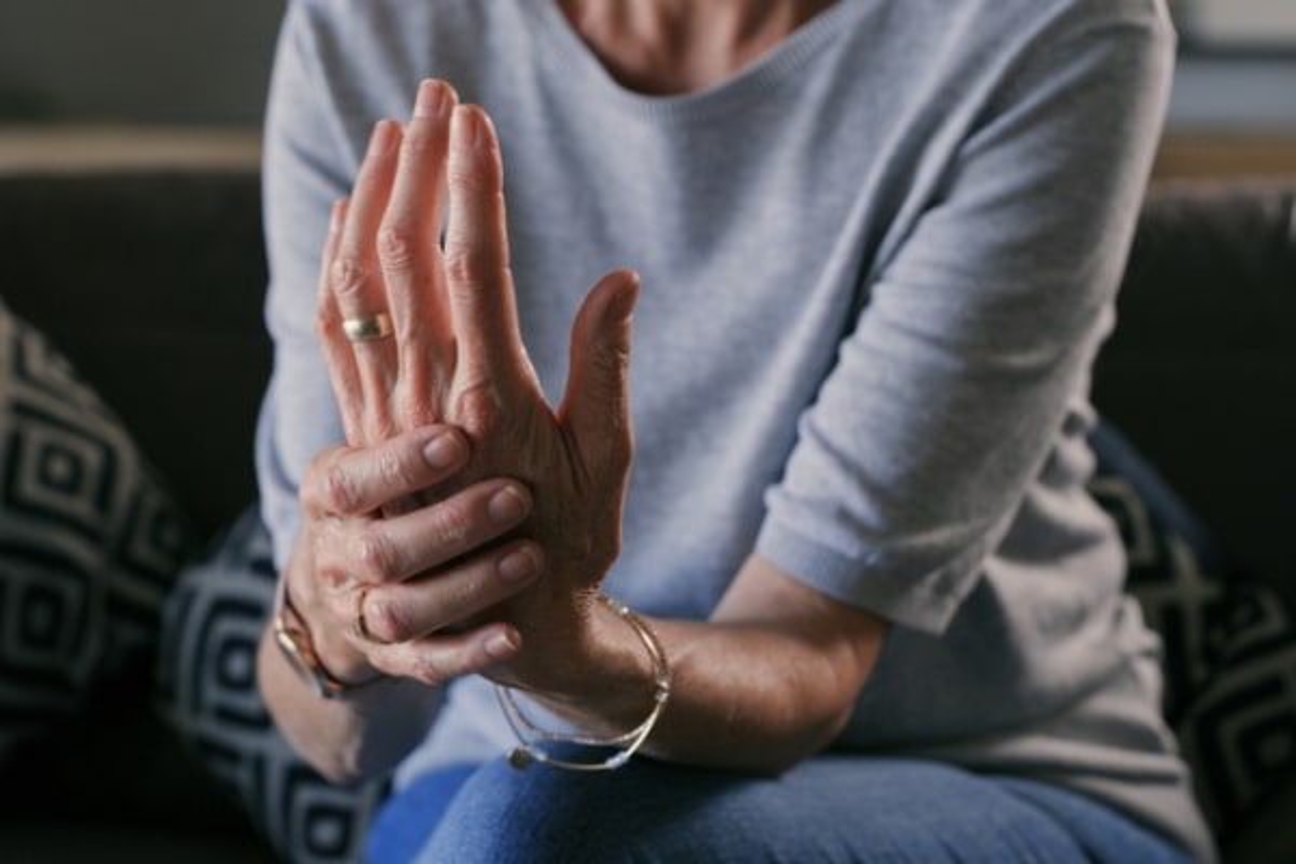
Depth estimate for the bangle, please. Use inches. approx. 31.4 inches
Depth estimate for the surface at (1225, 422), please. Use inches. approx. 46.3 inches
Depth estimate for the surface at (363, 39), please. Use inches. approx. 35.8 inches
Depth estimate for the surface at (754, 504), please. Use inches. approx. 35.3 inches
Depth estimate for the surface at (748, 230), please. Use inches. approx. 35.4 inches
